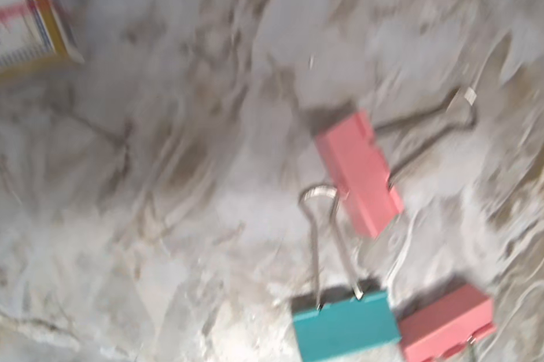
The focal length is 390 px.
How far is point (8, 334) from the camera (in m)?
0.185
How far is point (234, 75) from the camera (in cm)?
17.6
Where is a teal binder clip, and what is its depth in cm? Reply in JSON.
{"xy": [341, 328], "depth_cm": 19.4}
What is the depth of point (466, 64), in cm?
18.9
